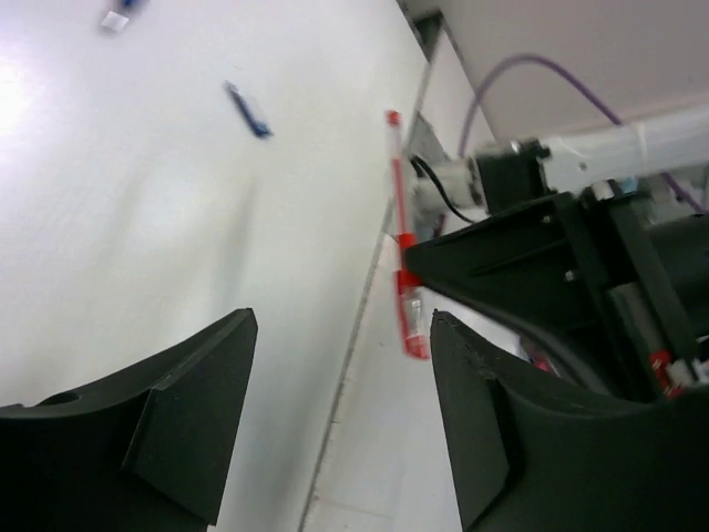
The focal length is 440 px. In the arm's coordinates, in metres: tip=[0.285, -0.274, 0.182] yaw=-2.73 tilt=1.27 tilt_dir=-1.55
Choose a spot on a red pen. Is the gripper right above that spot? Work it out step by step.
Red pen: pixel (410, 305)
Spot straight below the gripper: (116, 338)
Offset right in the picture ~ 0.080 m
Offset up in the picture ~ 0.014 m
Picture right, in the arm's axes = (cos(yaw), sin(yaw)) = (cos(-2.73), sin(-2.73)) = (-0.916, -0.400)
Picture up, in the arm's axes = (-sin(yaw), cos(yaw)) = (0.400, -0.916)
Move = offset right * picture right + offset up * picture up = 0.080 * (-0.916, -0.400) + 0.014 * (0.400, -0.916) = (-0.068, -0.045) m
Goal = tip + move = (0.285, -0.274) + (-0.068, -0.045) = (0.217, -0.319) m
Distance to move = sqrt((-0.068)**2 + (-0.045)**2) = 0.082 m
Lined up (within 0.02 m)? 0.082 >= 0.02, so no
